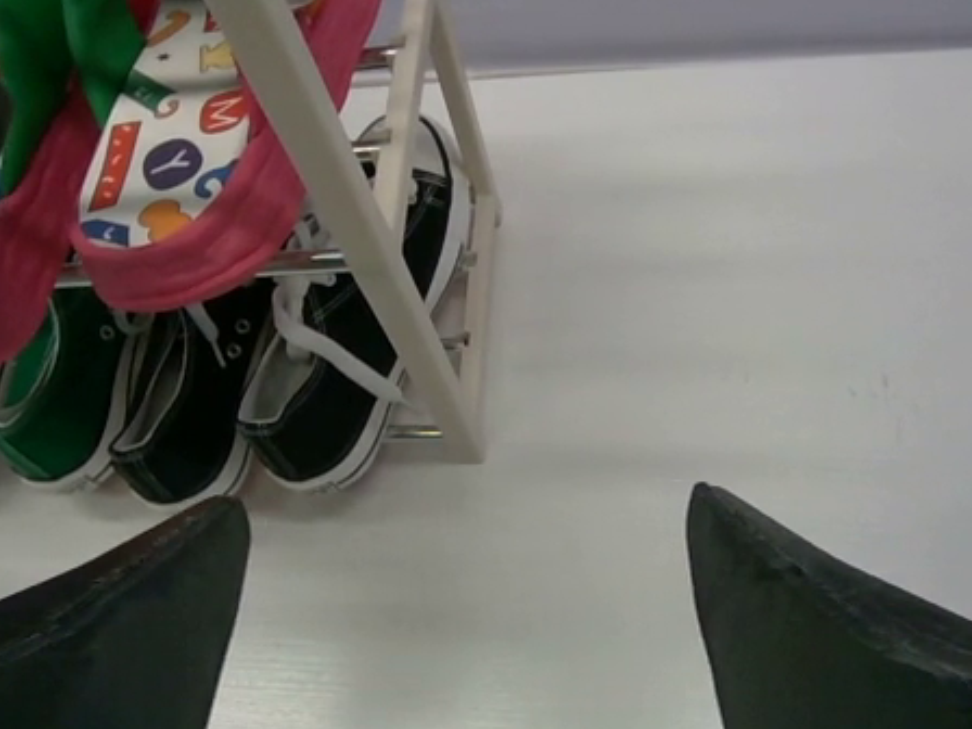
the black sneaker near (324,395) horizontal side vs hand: left
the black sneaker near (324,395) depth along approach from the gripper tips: 0.20 metres
